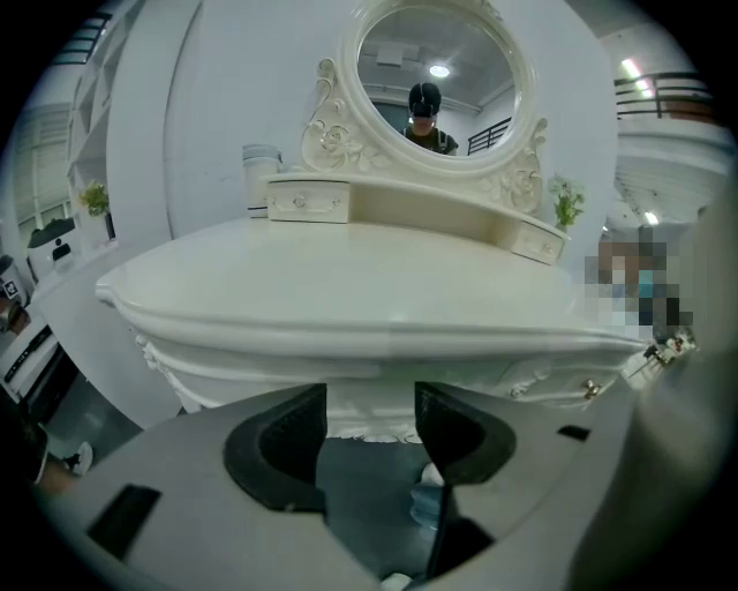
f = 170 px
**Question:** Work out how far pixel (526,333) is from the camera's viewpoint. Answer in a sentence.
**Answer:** The camera sees pixel (526,333) at a depth of 8.9 centimeters.

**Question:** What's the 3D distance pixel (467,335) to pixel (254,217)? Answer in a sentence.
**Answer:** The direct distance between pixel (467,335) and pixel (254,217) works out to 50.6 centimeters.

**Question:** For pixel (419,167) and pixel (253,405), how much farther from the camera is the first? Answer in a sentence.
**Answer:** The difference in camera distance, pixel (419,167) minus pixel (253,405), is 29.2 centimeters.

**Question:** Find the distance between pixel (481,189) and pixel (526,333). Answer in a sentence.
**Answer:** Measured point to point, pixel (481,189) and pixel (526,333) are 45.1 centimeters apart.

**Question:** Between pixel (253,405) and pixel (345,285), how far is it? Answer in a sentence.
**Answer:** Between pixel (345,285) and pixel (253,405), the distance is 8.4 centimeters.

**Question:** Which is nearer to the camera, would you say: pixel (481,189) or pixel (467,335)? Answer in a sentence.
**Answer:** When pixel (481,189) and pixel (467,335) are compared by distance to the camera, the closer is pixel (467,335).

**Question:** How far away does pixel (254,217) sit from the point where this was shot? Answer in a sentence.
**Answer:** Measured from the camera, pixel (254,217) is 37.4 centimeters away.

